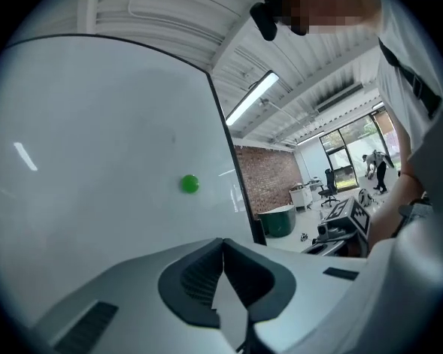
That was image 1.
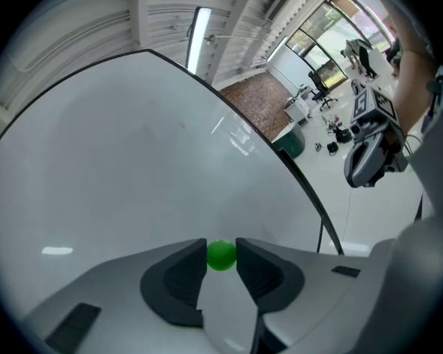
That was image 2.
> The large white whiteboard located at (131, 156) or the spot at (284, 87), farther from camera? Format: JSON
{"result": "spot at (284, 87)"}
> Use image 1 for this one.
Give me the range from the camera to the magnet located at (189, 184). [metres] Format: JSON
{"result_m": 0.21}
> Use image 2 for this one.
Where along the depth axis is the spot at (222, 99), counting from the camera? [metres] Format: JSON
{"result_m": 0.29}
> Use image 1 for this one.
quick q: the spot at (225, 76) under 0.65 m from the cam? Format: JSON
{"result": false}
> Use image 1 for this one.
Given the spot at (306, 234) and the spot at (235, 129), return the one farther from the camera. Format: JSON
{"result": "spot at (235, 129)"}
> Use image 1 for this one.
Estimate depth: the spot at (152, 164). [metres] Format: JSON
{"result_m": 0.17}
